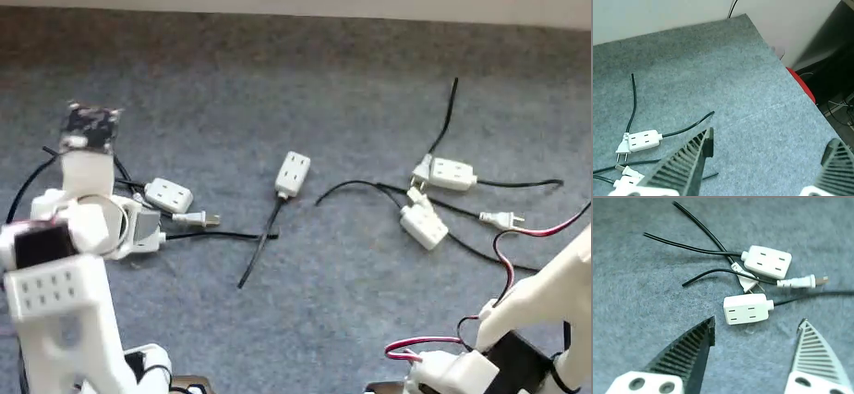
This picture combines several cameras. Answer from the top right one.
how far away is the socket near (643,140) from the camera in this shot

33.3 cm

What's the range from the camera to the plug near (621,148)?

32.7 cm

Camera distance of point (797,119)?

45.4 cm

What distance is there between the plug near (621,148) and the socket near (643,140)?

4.0 cm

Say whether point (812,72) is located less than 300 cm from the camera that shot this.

yes

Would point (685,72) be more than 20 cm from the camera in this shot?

yes

